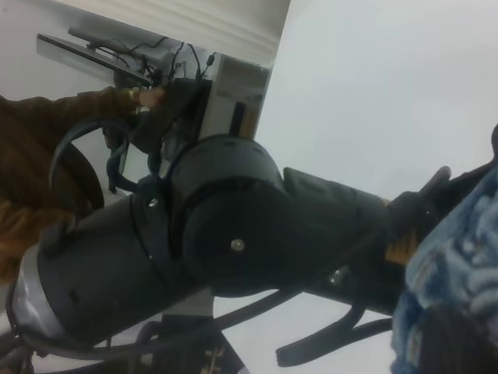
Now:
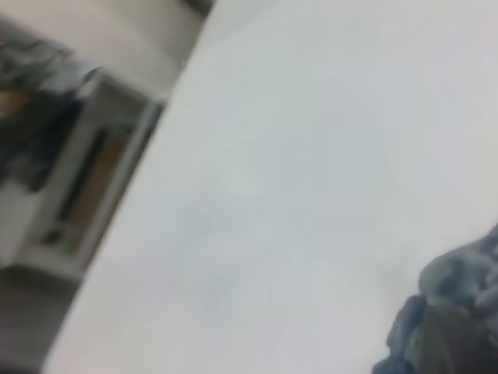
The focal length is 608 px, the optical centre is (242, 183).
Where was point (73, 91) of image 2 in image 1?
[202, 74]
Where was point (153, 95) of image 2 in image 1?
[261, 67]
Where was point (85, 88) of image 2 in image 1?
[210, 70]
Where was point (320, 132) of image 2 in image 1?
[394, 75]
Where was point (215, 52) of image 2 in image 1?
[303, 18]
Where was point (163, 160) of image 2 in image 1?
[272, 125]
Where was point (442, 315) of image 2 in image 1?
on the gripper
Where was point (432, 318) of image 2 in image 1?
on the gripper
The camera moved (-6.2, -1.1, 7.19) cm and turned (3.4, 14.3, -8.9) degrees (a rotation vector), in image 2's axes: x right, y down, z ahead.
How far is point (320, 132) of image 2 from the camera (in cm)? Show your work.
In image 1: (394, 75)
Lens distortion: small
Without the rotation = (394, 75) rotated by (-3.4, -14.3, 8.9) degrees = (251, 127)
Disparity in x = 251 − 320 = -69 px
Pixels from centre = 251 − 242 = 9 px
Depth = (focal length × move right − pixels from centre × move ahead) / disparity = (608 × (-6.2) − 9 × 7.19) / (-69) = (-3769.6 − 64.71) / (-69) = -3834.31 / (-69) = 55.6 cm
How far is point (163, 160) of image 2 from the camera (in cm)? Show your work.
In image 1: (272, 125)
Lens distortion: small
Without the rotation = (272, 125) rotated by (-3.4, -14.3, 8.9) degrees = (125, 154)
Disparity in x = 125 − 163 = -38 px
Pixels from centre = 125 − 242 = -117 px
Depth = (focal length × move right − pixels from centre × move ahead) / disparity = (608 × (-6.2) − (-117) × 7.19) / (-38) = (-3769.6 − (-841.23)) / (-38) = -2928.37 / (-38) = 77.1 cm
